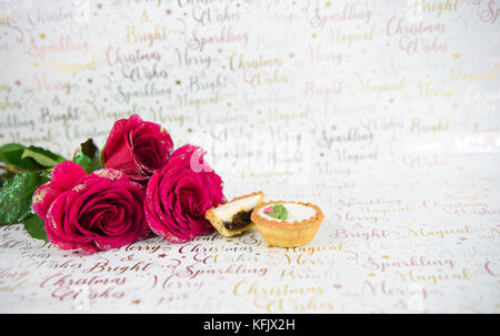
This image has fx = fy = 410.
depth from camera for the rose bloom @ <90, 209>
About 25.9 cm.

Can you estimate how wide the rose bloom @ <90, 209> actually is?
Just about 7.2 cm.

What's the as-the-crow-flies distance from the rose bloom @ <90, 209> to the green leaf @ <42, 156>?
My estimate is 13.5 cm.

